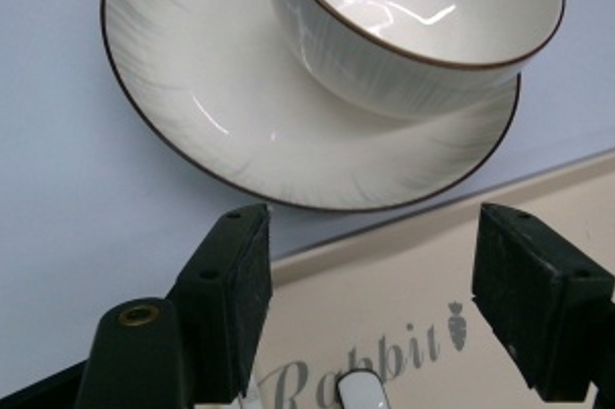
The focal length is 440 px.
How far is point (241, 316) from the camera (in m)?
0.080
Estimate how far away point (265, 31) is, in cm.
21.3
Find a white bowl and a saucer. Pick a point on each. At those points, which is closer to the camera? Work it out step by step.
White bowl: pixel (412, 53), depth ≈ 14.0 cm
Saucer: pixel (222, 92), depth ≈ 19.6 cm
Compare the depths: 14.0 < 19.6
Answer: white bowl
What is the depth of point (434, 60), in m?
0.141
